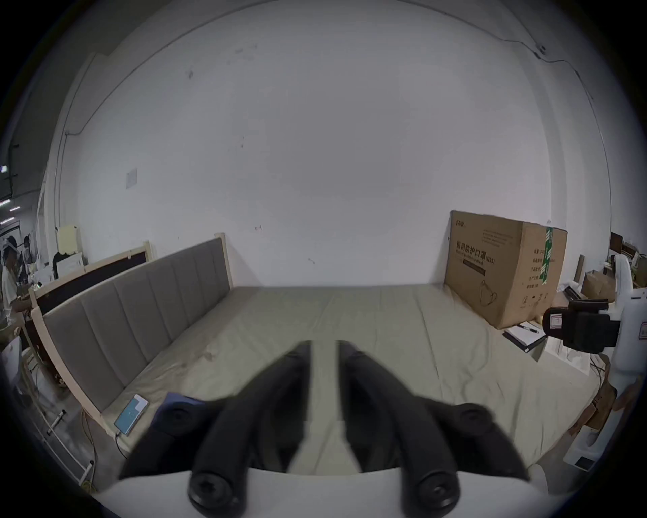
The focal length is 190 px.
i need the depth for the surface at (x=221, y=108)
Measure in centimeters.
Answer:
93.2cm or so.
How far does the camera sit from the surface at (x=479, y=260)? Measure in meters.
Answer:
Approximately 0.787m.
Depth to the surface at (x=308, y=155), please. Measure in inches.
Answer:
About 40.4in from the camera.
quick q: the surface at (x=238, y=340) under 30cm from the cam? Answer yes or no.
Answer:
No.
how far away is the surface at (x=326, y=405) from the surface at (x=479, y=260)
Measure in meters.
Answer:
0.970m
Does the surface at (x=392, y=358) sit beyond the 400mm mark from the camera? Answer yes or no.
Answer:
Yes.
